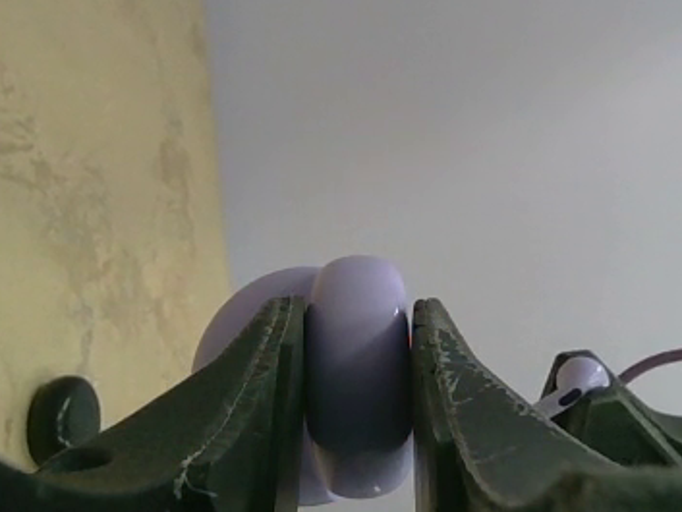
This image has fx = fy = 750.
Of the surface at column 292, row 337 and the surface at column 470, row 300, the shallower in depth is the surface at column 292, row 337.
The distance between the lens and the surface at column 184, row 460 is 0.08m.
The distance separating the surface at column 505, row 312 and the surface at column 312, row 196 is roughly 0.25m.
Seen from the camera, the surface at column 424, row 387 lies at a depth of 0.10m.
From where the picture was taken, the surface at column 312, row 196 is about 0.84m away.
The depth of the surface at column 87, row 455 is 0.08m.
